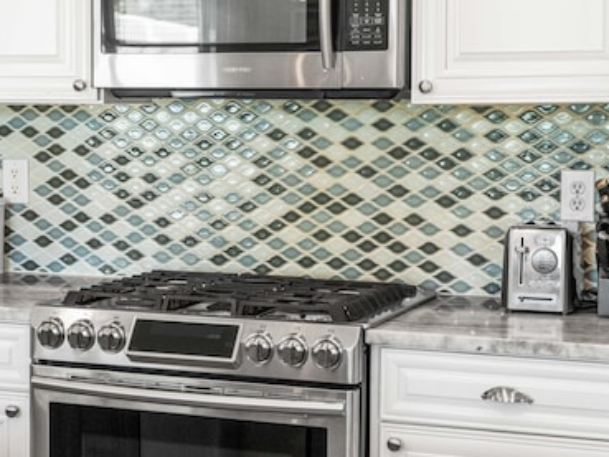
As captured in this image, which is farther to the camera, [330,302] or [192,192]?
[192,192]

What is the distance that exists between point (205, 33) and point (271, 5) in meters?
0.18

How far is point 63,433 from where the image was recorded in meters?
3.14

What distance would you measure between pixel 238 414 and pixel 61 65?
1.08m

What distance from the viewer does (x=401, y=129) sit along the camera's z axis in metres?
3.52

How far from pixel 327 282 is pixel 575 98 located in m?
0.82

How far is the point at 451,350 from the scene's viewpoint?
9.49 ft

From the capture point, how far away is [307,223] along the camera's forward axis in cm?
361

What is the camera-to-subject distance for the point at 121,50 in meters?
3.33

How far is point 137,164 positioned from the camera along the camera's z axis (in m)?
3.76

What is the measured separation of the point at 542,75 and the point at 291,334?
83 cm

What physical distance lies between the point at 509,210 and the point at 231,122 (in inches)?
31.1

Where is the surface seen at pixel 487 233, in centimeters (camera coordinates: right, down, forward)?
(47, 1, 348)

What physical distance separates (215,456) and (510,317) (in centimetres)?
77

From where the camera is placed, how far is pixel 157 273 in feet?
12.0

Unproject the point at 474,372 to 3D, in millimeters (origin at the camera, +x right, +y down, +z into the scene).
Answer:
(363, 307, 2885)

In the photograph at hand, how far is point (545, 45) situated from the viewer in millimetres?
3055

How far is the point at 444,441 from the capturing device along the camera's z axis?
291cm

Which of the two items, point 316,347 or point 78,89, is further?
point 78,89

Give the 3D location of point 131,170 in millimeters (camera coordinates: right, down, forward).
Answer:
(-494, -165, 3764)
